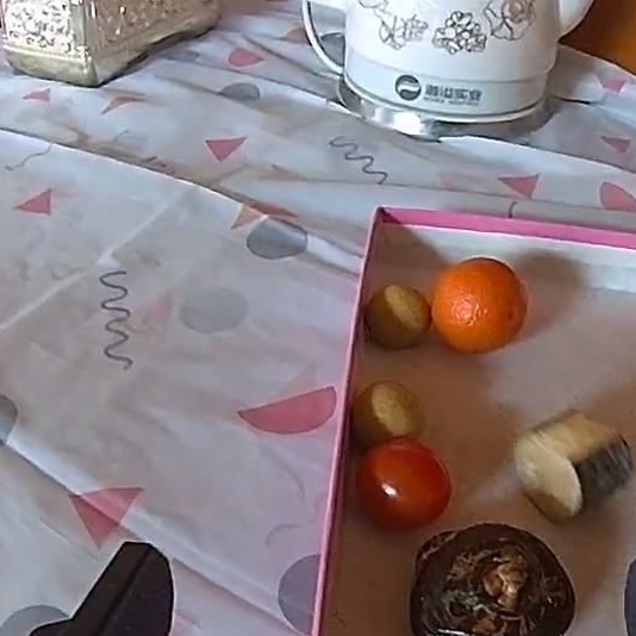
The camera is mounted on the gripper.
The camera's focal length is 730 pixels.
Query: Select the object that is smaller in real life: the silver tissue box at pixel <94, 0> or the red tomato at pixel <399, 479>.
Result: red tomato
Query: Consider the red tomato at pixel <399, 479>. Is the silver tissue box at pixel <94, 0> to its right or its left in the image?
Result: left
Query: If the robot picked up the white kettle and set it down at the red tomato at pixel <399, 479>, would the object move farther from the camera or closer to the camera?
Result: closer
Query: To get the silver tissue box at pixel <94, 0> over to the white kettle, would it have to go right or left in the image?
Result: right
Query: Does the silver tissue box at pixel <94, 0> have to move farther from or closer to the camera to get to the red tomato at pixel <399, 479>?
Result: closer
